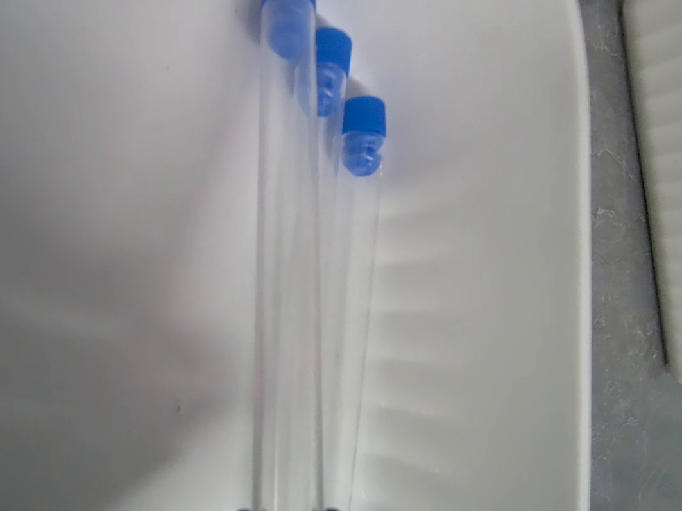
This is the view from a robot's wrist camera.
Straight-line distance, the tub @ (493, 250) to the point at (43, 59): 122 mm.
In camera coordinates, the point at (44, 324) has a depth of 81 mm.
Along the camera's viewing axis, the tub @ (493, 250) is 134 mm out.
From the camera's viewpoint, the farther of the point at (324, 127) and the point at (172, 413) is the point at (324, 127).
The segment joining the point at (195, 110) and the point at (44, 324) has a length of 60 mm.
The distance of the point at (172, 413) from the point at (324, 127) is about 90 mm.
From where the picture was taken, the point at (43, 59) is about 84 mm away.
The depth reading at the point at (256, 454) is 116 mm.
